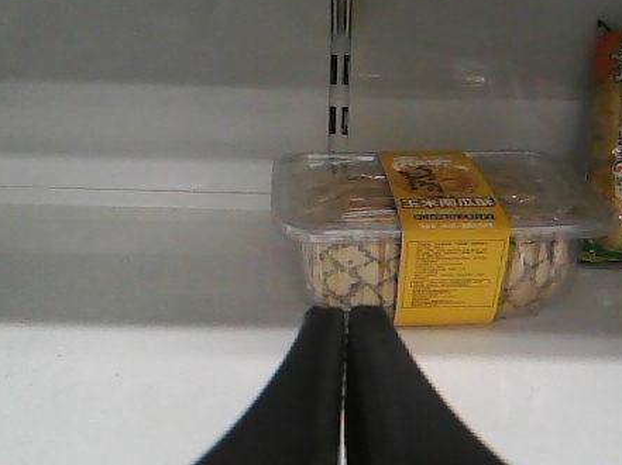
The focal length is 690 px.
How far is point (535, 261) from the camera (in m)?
0.48
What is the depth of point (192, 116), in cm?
65.9
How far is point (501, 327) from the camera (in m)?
0.50
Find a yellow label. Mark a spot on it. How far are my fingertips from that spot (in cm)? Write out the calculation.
Where the fingertips would meet: at (350, 358), depth ~ 12.0 cm
Yellow label: at (456, 227), depth ~ 46.0 cm
Forward = object depth - fingertip depth = 46.0 - 12.0 = 34.0 cm
Right of the fingertips ~ 7.1 cm
Down from the fingertips ~ -0.2 cm
Straight-line distance = sqrt(forward**2 + right**2 + down**2) = sqrt(34.0**2 + 7.1**2 + (-0.2)**2) = 34.7 cm
